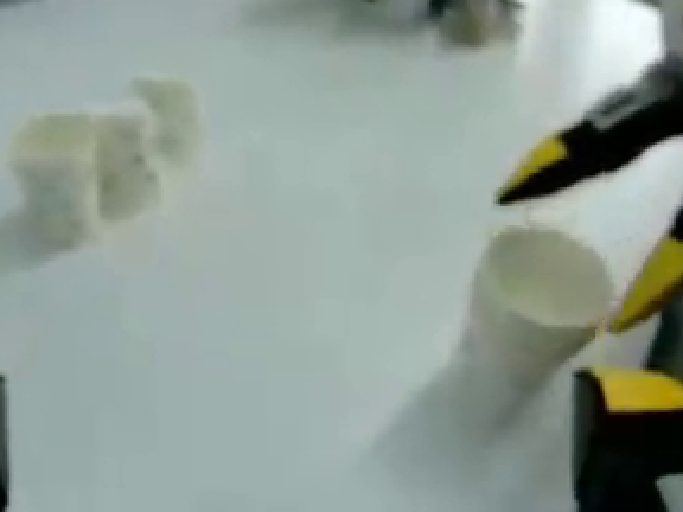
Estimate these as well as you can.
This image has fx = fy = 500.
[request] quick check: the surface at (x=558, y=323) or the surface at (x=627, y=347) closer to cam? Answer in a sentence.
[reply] Measured from the camera, the closer of the surface at (x=558, y=323) and the surface at (x=627, y=347) is the surface at (x=558, y=323).
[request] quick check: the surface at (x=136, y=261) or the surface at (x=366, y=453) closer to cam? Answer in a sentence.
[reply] Measured from the camera, the closer of the surface at (x=136, y=261) and the surface at (x=366, y=453) is the surface at (x=366, y=453).
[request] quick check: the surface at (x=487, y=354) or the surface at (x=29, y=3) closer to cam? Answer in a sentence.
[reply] Measured from the camera, the closer of the surface at (x=487, y=354) and the surface at (x=29, y=3) is the surface at (x=487, y=354).
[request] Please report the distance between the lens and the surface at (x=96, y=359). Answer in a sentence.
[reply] The distance between the lens and the surface at (x=96, y=359) is 28.3 cm.
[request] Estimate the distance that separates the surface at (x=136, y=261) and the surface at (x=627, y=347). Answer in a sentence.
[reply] The actual distance between the surface at (x=136, y=261) and the surface at (x=627, y=347) is close to 36.9 cm.
